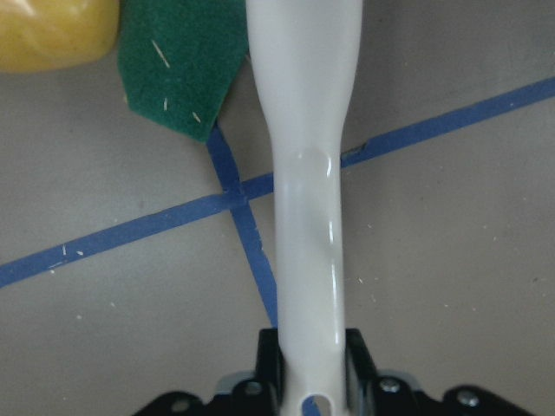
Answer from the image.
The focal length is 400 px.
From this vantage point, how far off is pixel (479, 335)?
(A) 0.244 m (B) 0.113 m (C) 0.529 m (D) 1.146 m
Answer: A
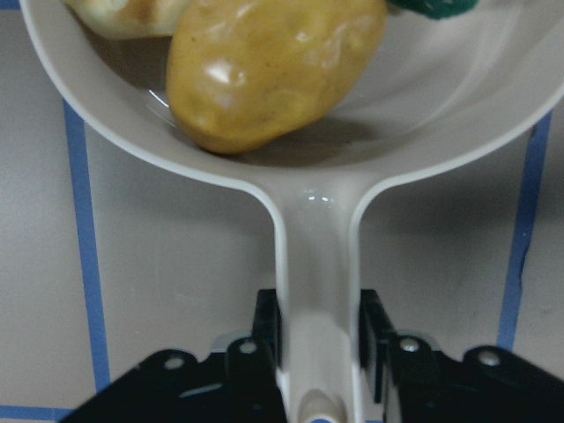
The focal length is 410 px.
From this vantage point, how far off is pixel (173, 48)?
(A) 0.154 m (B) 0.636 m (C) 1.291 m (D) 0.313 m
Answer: A
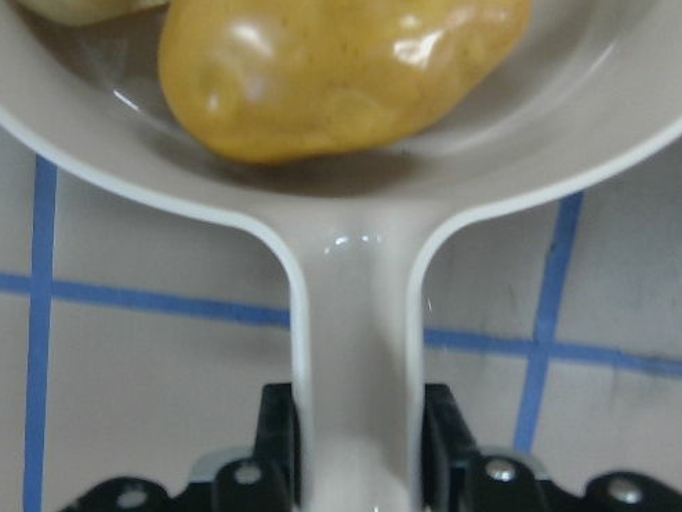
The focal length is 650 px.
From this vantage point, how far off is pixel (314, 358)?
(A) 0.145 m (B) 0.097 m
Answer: A
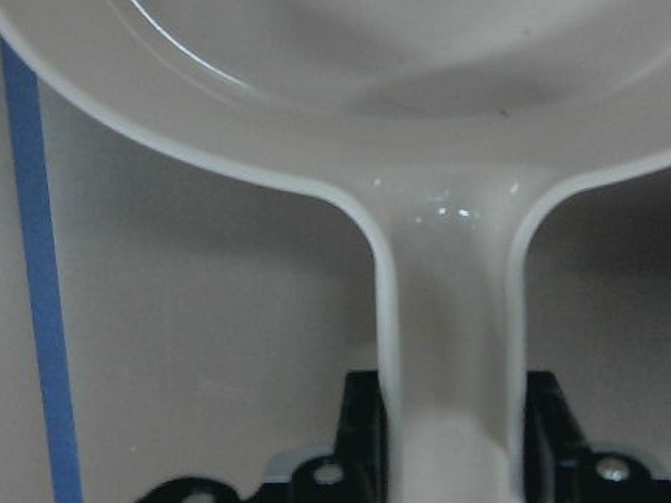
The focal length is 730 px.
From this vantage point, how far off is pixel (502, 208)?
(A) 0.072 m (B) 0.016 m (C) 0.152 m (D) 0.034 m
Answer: C
